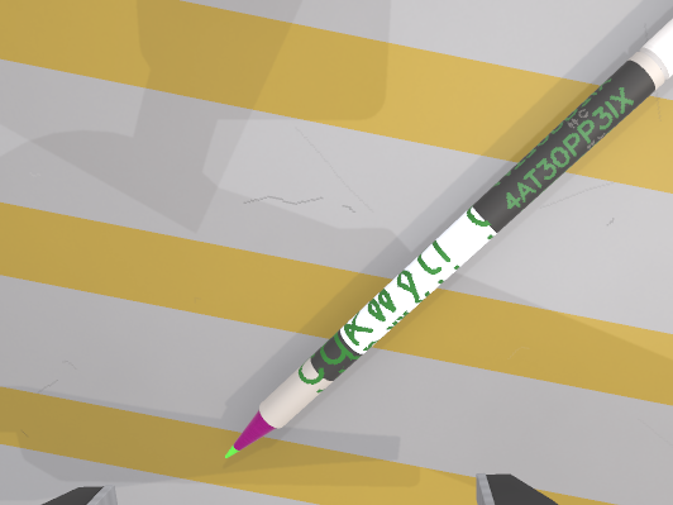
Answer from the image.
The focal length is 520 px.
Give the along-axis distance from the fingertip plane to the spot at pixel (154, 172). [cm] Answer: 1.5 cm
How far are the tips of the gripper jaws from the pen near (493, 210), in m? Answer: 0.074 m
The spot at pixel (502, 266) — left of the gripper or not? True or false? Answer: false
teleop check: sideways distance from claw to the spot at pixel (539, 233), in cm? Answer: 5.3 cm to the right
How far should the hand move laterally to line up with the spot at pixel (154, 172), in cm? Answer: 3.1 cm to the left
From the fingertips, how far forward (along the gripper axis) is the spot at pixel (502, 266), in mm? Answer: 12 mm
